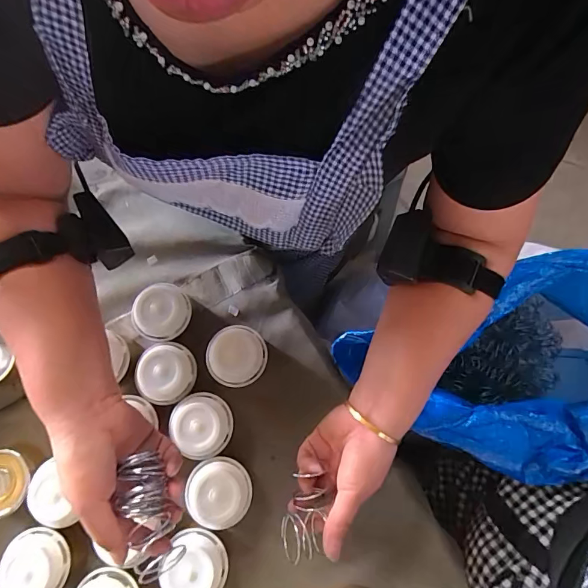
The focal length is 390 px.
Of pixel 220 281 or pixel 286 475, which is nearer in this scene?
pixel 286 475

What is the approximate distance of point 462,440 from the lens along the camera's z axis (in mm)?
432

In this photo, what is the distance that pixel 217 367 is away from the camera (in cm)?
41.8

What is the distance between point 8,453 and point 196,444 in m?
0.21

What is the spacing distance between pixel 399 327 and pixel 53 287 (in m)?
0.30

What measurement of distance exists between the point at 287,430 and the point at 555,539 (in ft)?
0.94

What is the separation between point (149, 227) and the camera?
51.0 centimetres

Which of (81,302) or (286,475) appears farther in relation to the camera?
(286,475)

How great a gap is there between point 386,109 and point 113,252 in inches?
10.05

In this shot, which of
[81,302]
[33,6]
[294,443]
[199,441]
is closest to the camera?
[33,6]

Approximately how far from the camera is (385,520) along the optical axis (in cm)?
43.0

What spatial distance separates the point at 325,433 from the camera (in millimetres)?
386

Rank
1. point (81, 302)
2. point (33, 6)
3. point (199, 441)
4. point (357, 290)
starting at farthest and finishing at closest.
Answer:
point (357, 290), point (199, 441), point (81, 302), point (33, 6)

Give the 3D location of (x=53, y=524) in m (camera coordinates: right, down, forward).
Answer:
(-0.237, 0.228, 0.386)

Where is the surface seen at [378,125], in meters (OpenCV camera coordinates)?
(0.051, -0.102, 0.236)

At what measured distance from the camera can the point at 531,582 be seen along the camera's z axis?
0.37 meters

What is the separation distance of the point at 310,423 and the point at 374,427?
13.1cm

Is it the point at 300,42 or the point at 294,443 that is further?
the point at 294,443

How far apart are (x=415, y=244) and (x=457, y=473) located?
1.097ft

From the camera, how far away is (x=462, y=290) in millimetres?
344

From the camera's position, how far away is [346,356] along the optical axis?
1.722 feet

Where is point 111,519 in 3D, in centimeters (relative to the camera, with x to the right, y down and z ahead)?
(-14.0, 17.3, 29.9)

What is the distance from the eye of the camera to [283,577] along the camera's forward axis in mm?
417
